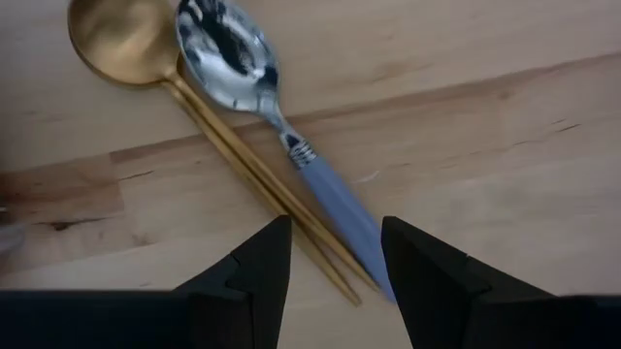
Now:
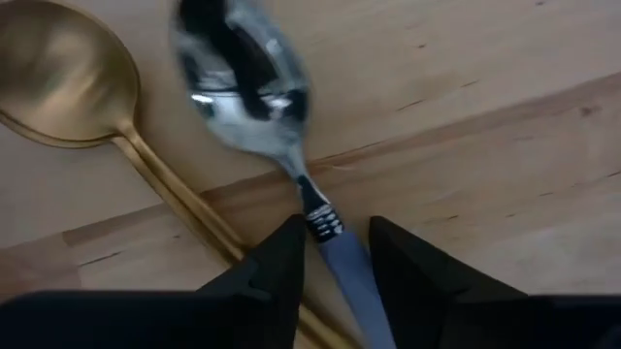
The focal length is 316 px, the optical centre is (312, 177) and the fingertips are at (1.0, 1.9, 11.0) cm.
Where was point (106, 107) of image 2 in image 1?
[157, 59]
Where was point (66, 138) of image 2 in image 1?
[126, 81]
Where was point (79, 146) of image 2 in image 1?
[134, 88]
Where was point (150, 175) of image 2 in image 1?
[193, 112]
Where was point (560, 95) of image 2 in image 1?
[485, 83]
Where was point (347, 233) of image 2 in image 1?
[320, 160]
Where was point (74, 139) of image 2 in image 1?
[131, 82]
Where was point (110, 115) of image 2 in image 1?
[158, 65]
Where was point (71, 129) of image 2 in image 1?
[130, 74]
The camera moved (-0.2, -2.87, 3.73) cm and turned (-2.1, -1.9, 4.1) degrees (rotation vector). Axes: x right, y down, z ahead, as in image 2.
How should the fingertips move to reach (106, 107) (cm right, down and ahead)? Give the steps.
Match in image 1: (157, 59)
Lens distortion: small
Without the rotation = (157, 59) rotated by (2.1, 1.9, -4.1) degrees = (159, 59)
Disparity in x = 159 - 106 = 53 px
Pixels from centre = 159 - 312 = -153 px
Depth = (focal length × move right - pixels from centre × move ahead) / disparity = (316 × (-0.2) - (-153) × 3.73) / 53 = (-63.2 - (-570.69)) / 53 = 507.49 / 53 = 9.6 cm
Right of the camera = (x - centre x) × depth / focal length = (106 - 312) × 9.6 / 316 = -6.3 cm
Down from the camera = (y - centre y) × depth / focal length = (107 - 177) × 9.6 / 316 = -2.1 cm
From the fingertips = (right, down, depth) - fingertips = (-6.3, -2.1, 9.6) - (1.0, 1.9, 11.0) = (-7.3, -4.0, -1.4) cm
Between the fingers? no
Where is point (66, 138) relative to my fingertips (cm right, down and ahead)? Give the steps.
Match in image 1: (126, 81)
Lens distortion: small
Without the rotation = (126, 81) rotated by (2.1, 1.9, -4.1) degrees = (131, 83)
Disparity in x = 131 - 66 = 65 px
Pixels from centre = 131 - 312 = -181 px
Depth = (focal length × move right - pixels from centre × move ahead) / disparity = (316 × (-0.2) - (-181) × 3.73) / 65 = (-63.2 - (-675.13)) / 65 = 611.93 / 65 = 9.4 cm
Right of the camera ≈ -7.5 cm
Down from the camera ≈ -1.2 cm
From the fingertips = (right, down, depth) - fingertips = (-7.5, -1.2, 9.4) - (1.0, 1.9, 11.0) = (-8.5, -3.1, -1.6) cm
Between the fingers? no
